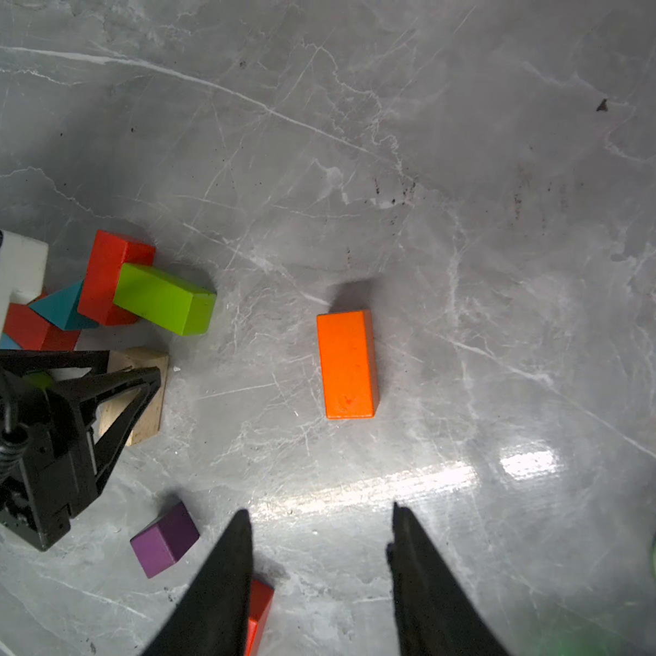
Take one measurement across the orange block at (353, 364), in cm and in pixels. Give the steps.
Physical size: about 3.2 cm
Opposite edges: (321, 368), (375, 363)
Apparent size = sqrt((375 - 321)^2 + (368 - 363)^2) = 54 px
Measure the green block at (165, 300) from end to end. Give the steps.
Physical size: about 6.9 cm
Opposite edges: (118, 280), (209, 319)
Apparent size = sqrt((209 - 118)^2 + (319 - 280)^2) = 99 px
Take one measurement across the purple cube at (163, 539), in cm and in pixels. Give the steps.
Physical size: about 3.0 cm
Opposite edges: (152, 524), (179, 559)
Apparent size = sqrt((179 - 152)^2 + (559 - 524)^2) = 44 px
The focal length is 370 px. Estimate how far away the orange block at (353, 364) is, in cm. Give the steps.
Distance = focal length * physical size / apparent size = 370 * 3.2 / 54 = 21.9 cm
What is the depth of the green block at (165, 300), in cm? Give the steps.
Distance = focal length * physical size / apparent size = 370 * 6.9 / 99 = 25.8 cm
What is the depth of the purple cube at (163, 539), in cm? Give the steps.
Distance = focal length * physical size / apparent size = 370 * 3.0 / 44 = 25.2 cm
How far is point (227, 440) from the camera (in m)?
0.277
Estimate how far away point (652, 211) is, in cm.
20.0
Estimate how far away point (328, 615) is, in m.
0.260
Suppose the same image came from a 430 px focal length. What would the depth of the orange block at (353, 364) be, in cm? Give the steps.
Distance = focal length * physical size / apparent size = 430 * 3.2 / 54 = 25.5 cm
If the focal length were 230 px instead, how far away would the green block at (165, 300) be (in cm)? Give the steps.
Distance = focal length * physical size / apparent size = 230 * 6.9 / 99 = 16.0 cm
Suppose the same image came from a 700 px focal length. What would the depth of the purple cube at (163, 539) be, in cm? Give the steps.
Distance = focal length * physical size / apparent size = 700 * 3.0 / 44 = 47.7 cm
